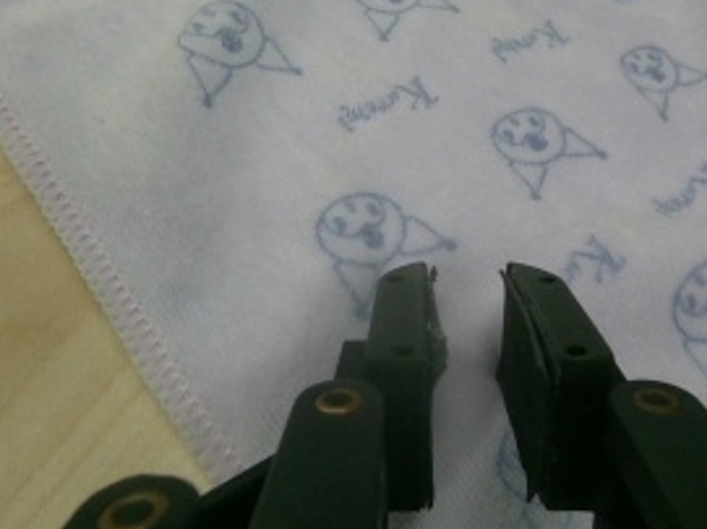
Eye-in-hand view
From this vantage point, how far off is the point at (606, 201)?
131 millimeters
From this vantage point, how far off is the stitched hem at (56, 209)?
110 millimeters
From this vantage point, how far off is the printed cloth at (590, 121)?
149 millimeters
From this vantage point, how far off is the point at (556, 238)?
120 millimeters
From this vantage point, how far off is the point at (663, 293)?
115 millimeters
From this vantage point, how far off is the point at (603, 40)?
167 millimeters
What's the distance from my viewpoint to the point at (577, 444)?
72 millimeters
